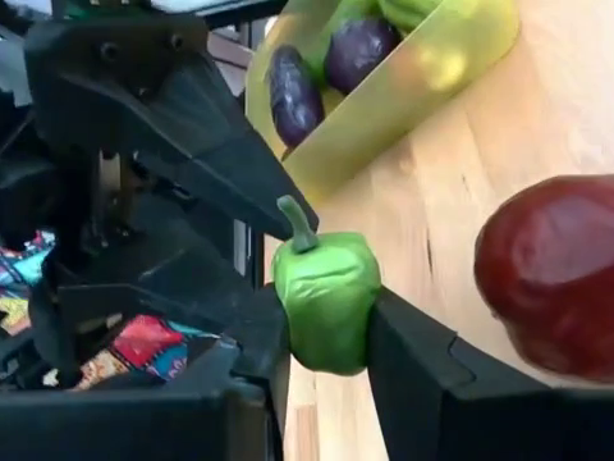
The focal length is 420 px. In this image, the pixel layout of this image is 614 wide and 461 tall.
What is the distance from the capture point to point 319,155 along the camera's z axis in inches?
13.06

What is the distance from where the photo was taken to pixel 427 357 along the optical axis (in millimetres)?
67

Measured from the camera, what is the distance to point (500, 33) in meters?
0.25

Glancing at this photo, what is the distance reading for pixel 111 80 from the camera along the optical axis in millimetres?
109

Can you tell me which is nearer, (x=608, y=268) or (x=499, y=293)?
(x=608, y=268)

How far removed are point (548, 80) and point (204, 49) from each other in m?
0.20

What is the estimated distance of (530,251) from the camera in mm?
146

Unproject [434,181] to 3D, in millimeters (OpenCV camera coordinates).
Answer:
(88, -34, 290)

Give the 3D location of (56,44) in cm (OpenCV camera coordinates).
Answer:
(-6.0, -4.4, 9.6)

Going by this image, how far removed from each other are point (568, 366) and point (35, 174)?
0.631 feet

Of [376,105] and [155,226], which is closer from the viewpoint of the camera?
[155,226]

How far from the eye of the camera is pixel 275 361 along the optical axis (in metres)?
0.07

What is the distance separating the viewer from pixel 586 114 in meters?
0.21

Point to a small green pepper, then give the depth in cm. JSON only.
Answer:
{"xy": [325, 299], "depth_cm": 8.6}

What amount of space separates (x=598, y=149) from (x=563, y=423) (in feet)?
0.69

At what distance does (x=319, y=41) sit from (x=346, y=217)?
0.531 feet

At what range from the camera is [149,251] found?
0.532ft
